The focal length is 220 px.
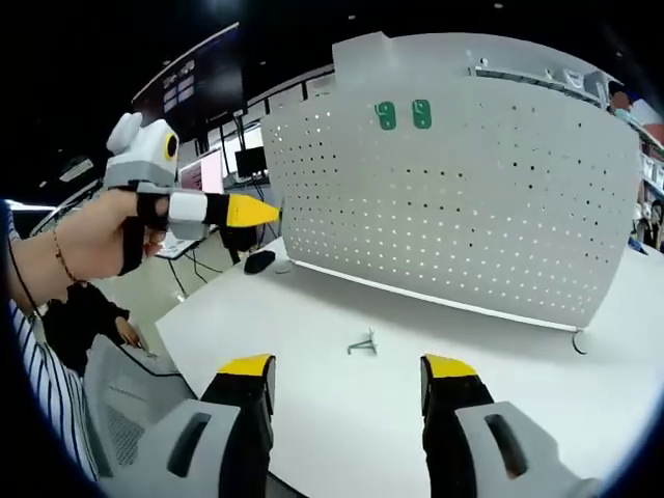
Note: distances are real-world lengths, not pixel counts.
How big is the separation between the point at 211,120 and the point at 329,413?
73.7cm

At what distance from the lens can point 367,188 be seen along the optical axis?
0.34 metres

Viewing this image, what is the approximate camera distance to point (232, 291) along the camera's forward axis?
479 millimetres

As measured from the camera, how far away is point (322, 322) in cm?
36.8

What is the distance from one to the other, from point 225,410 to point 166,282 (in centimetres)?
297.3

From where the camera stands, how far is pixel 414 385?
240 millimetres

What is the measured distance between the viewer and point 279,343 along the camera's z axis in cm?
33.0

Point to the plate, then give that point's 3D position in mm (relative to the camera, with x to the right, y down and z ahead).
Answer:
[467,206], at (172, -66, 268)

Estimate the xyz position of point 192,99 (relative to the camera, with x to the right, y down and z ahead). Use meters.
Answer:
(-0.472, -0.481, 0.424)

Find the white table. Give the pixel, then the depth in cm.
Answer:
(311,415), 21.8 cm

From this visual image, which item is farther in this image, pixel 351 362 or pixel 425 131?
pixel 351 362

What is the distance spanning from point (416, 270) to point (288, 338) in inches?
9.74

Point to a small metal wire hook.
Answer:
(361, 344)

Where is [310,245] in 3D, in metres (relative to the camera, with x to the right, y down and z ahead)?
(-0.076, -0.020, 0.489)

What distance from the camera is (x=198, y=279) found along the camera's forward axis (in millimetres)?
2044

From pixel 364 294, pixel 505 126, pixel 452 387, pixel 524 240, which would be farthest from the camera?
pixel 364 294

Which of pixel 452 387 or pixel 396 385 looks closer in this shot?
pixel 452 387

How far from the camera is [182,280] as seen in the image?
6.759 ft

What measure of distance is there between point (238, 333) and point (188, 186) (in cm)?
69.2

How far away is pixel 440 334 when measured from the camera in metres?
0.31
